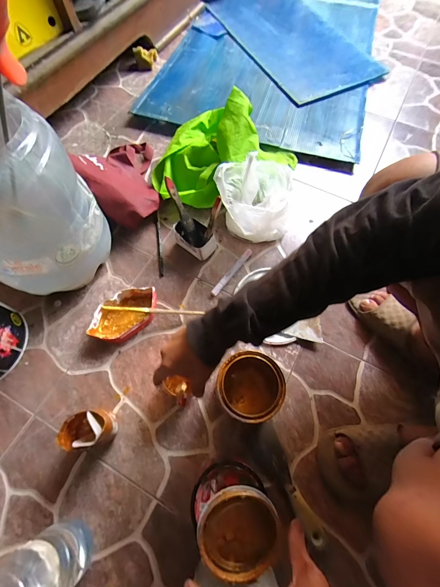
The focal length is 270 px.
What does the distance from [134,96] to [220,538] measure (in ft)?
3.894

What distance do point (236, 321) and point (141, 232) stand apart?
1.563 feet

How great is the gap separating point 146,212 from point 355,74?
0.999m

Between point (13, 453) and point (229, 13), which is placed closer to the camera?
point (13, 453)

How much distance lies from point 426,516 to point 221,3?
1.811 meters

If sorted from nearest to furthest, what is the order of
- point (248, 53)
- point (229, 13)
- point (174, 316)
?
point (174, 316) → point (248, 53) → point (229, 13)

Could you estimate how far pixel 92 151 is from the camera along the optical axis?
0.813 m

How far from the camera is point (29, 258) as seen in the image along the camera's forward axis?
1.497 ft

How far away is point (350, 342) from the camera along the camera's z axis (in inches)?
23.02

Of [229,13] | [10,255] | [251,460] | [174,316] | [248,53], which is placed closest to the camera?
[10,255]

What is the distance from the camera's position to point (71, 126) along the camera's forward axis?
865 mm

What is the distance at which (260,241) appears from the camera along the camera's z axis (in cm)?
66.9

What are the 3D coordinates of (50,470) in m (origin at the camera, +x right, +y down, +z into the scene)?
(-0.301, 0.315, 0.482)

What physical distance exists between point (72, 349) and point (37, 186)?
0.333 meters

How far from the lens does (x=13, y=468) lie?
48.3 cm

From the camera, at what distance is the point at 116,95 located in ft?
3.043

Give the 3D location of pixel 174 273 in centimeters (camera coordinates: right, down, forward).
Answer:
(-10.9, -4.8, 64.5)

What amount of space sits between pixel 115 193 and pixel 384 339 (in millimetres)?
670

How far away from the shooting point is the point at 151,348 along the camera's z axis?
1.867 feet

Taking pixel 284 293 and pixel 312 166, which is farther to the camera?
pixel 312 166

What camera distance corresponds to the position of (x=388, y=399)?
0.535 meters

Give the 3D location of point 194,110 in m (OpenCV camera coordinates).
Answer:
(-0.083, -0.597, 0.883)

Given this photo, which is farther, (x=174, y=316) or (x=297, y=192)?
(x=297, y=192)
